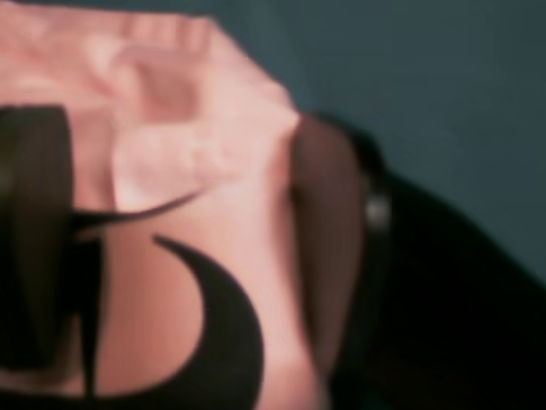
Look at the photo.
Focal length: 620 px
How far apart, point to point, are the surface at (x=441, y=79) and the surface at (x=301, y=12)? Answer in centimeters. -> Roughly 4.1 cm
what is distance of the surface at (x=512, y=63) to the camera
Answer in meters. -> Roughly 0.128 m
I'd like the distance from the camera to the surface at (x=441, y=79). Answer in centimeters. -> Roughly 13.6 cm
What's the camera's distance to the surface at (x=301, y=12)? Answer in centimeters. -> Roughly 15.6 cm
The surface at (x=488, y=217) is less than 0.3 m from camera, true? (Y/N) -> Y
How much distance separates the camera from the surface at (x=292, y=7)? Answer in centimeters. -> Roughly 15.8 cm
